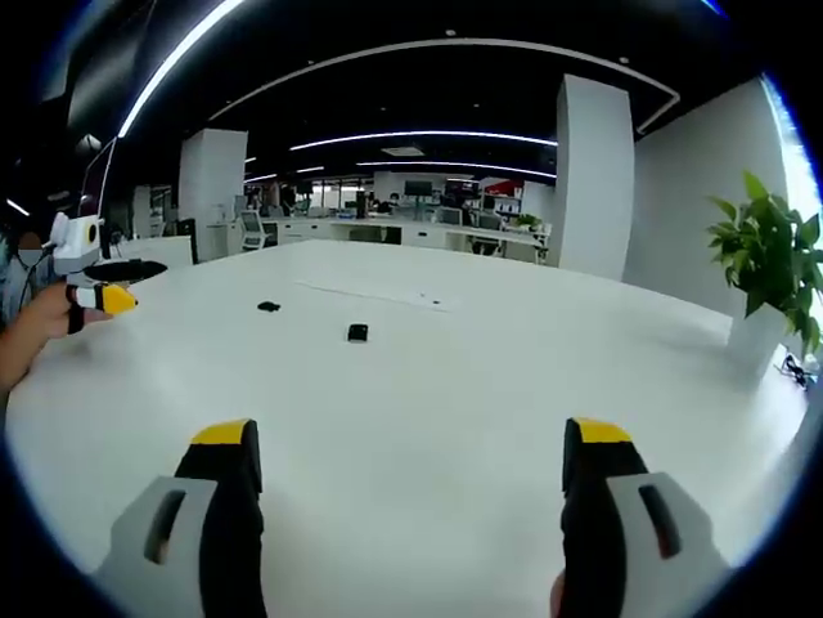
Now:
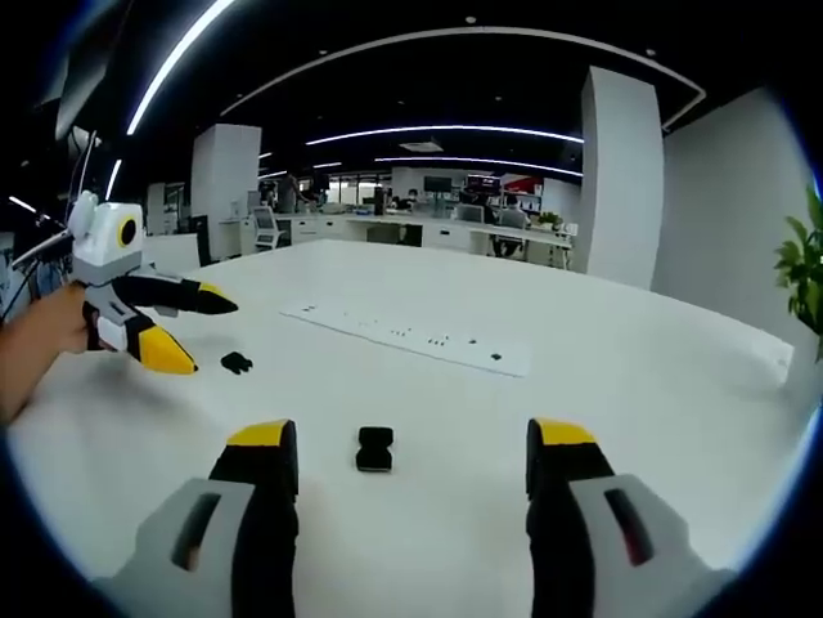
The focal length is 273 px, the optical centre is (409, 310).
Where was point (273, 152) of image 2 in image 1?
[258, 157]
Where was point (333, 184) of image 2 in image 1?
[316, 188]
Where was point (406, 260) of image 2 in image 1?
[387, 257]
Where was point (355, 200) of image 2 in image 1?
[338, 203]
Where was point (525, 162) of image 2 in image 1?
[504, 166]
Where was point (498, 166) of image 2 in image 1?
[477, 170]
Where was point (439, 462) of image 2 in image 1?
[393, 344]
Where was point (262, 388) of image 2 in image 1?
[288, 319]
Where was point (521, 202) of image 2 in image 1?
[501, 205]
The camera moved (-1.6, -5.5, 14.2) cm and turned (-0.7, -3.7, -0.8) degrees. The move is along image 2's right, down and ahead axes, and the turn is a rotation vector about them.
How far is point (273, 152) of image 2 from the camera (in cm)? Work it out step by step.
In image 1: (258, 157)
Lens distortion: too large to triangulate
Depth by eye ~ 434.4 cm
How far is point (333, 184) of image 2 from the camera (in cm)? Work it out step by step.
In image 1: (316, 188)
Lens distortion: too large to triangulate
Depth by eye ~ 481.3 cm
